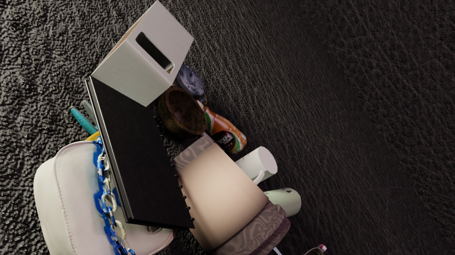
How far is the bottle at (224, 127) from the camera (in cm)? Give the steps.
Opposite edges: (196, 100), (245, 145)
Real size ≈ 16.1 cm
Size in the image = √((245 − 196)² + (145 − 100)²) = 67 px
Focal length ≈ 410 px
Depth = focal length × real size ÷ size in the image = 410 × 16.1 ÷ 67 = 98.5 cm
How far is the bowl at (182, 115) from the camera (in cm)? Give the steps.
Opposite edges: (169, 87), (200, 134)
Real size ≈ 12.4 cm
Size in the image = √((200 − 169)² + (134 − 87)²) = 56 px
Depth = focal length × real size ÷ size in the image = 410 × 12.4 ÷ 56 = 90.8 cm
